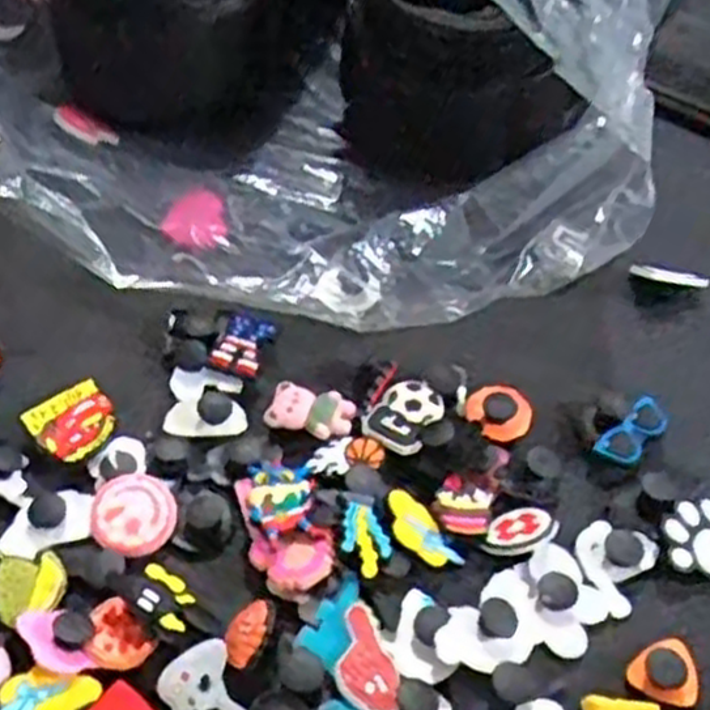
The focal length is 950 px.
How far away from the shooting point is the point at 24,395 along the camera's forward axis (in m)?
0.324

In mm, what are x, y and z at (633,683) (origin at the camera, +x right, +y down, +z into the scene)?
(80, 94, 275)

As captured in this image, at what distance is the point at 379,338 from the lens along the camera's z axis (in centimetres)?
33.4

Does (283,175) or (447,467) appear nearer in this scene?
(447,467)

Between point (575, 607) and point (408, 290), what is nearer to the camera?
point (575, 607)

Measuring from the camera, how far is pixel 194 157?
39.8 cm

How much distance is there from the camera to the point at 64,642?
25.9cm

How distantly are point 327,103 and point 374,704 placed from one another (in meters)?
0.280

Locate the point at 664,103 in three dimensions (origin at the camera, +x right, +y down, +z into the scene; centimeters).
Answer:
(14.3, -11.6, 44.1)

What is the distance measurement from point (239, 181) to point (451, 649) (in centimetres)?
21.8

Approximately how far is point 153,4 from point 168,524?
0.705 feet

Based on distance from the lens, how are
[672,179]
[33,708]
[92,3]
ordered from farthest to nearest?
[672,179] → [92,3] → [33,708]

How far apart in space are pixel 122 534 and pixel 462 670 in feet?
0.354

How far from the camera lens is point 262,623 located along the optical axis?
0.262m

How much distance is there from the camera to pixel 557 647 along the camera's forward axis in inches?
11.05

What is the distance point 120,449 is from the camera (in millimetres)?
307

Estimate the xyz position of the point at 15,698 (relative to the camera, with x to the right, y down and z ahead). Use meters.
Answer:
(-0.092, 0.093, 0.254)

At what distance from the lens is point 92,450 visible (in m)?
0.306

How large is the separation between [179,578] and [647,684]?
0.451 ft

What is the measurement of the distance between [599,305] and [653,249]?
0.152 meters

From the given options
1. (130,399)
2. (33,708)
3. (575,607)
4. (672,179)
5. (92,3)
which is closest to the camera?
(33,708)

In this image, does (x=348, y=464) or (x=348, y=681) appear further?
(x=348, y=464)

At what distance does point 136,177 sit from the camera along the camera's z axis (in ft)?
1.236
